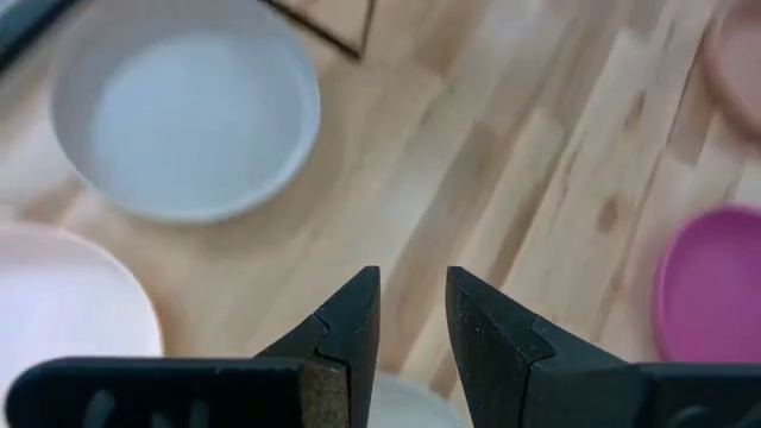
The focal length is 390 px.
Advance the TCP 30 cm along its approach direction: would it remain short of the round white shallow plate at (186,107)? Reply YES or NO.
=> NO
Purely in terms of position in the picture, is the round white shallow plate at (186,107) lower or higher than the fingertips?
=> The round white shallow plate at (186,107) is higher in the picture.
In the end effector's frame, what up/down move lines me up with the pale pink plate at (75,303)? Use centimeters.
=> For the arm to point straight at the pale pink plate at (75,303), its up/down shift in the gripper frame is 8.8 cm down.
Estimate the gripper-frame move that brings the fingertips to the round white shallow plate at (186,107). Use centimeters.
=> Move the gripper 16.5 cm to the left, 3.4 cm up and 21.4 cm forward.
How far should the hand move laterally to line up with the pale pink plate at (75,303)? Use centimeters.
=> That's 22.0 cm to the left.
